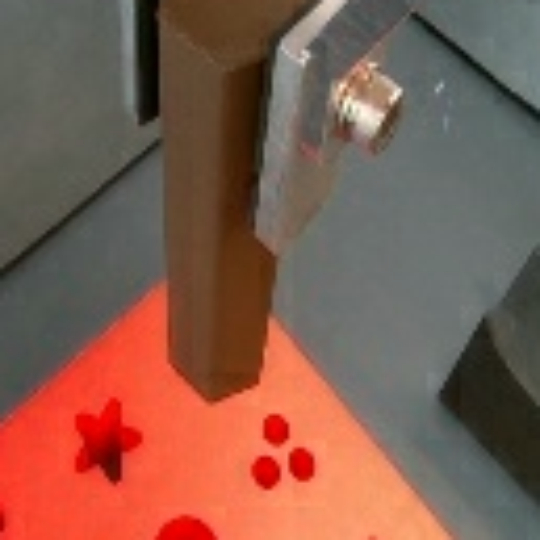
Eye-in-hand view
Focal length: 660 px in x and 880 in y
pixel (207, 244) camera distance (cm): 15.5
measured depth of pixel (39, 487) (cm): 32.9
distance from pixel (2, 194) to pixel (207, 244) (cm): 32.3
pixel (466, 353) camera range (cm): 41.3
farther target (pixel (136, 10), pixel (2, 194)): pixel (2, 194)
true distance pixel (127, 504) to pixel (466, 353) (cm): 21.3
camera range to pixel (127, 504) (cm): 33.3
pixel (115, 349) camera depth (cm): 37.2
